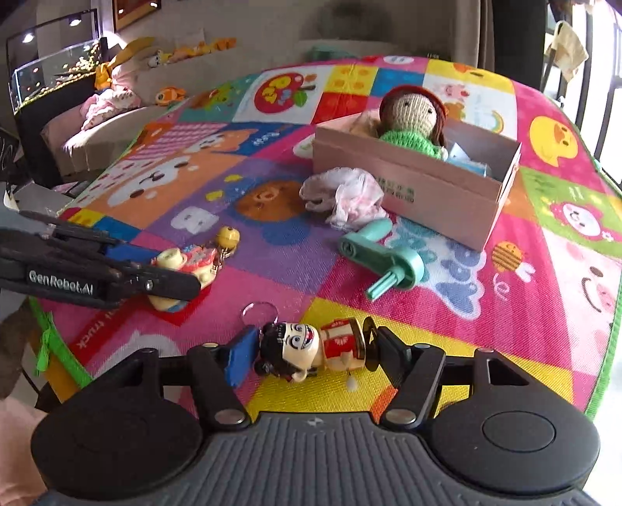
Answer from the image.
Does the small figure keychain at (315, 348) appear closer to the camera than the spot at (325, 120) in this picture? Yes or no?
yes
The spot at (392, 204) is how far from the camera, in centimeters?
26.7 centimeters
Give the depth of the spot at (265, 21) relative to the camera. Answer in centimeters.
118.5 centimeters
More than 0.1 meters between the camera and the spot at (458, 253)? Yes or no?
yes
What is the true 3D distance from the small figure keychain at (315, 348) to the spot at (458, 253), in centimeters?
16.9 centimeters
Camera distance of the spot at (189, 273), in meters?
0.176 meters
